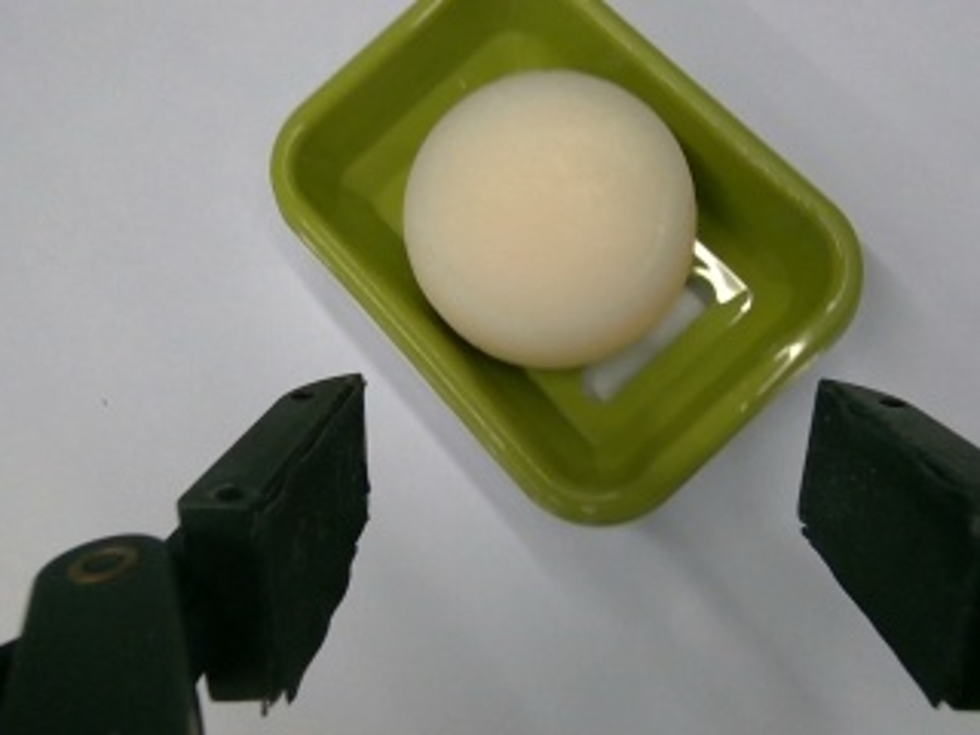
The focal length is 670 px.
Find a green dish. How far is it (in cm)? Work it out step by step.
Position in the image: (791, 231)
Opposite edges: (417, 367), (703, 90)
Apparent span = sqrt((703 - 417)**2 + (367 - 90)**2) = 398 px
Physical span ~ 9.3 cm
Distance from the camera = focal length * physical span / apparent span = 670 * 9.3 / 398 = 15.7 cm
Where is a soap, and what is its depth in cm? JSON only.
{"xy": [549, 215], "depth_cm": 14.1}
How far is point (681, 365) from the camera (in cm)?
16.9
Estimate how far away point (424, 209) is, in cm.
14.7
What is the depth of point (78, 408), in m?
0.198
